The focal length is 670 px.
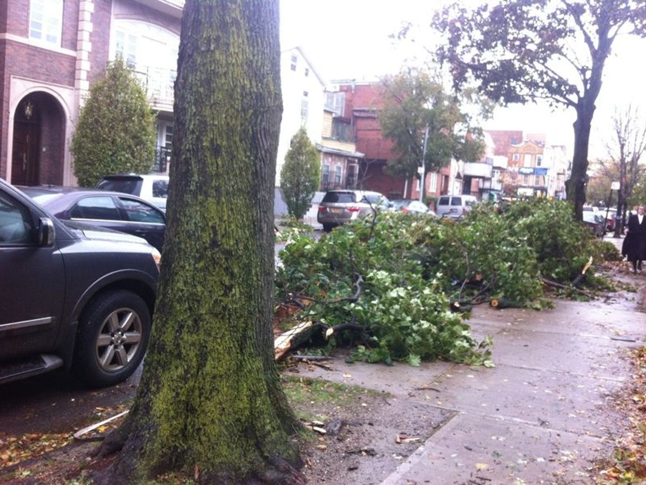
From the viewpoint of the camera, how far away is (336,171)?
44063 mm

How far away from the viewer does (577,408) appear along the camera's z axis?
5.39 metres

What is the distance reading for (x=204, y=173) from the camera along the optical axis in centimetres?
370

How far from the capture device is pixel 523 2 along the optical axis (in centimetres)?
1649

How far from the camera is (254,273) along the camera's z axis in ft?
12.5

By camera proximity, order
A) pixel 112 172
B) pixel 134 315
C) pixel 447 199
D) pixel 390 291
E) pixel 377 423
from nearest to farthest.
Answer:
1. pixel 377 423
2. pixel 134 315
3. pixel 390 291
4. pixel 112 172
5. pixel 447 199

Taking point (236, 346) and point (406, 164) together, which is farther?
point (406, 164)

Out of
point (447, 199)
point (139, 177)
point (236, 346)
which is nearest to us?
point (236, 346)

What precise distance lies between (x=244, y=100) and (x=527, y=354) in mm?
4927

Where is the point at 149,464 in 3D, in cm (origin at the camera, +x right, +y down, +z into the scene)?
(-90, 115, 348)

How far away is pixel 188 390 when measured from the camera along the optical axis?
143 inches

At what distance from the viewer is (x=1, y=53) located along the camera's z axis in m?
19.5

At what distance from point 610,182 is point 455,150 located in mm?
17405

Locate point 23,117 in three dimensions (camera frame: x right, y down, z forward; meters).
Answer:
(-9.64, -4.02, 21.64)

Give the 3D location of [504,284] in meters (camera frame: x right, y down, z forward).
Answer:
(2.93, 0.68, 10.83)

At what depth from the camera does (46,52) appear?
20.9 meters

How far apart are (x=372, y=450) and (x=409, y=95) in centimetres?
3986

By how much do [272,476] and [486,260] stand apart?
7849mm

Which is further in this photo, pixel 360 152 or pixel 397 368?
pixel 360 152

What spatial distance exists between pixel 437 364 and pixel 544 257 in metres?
7.28

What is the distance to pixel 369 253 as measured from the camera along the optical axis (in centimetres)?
895

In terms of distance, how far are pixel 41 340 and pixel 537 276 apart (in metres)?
9.30

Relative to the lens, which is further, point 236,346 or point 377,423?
point 377,423
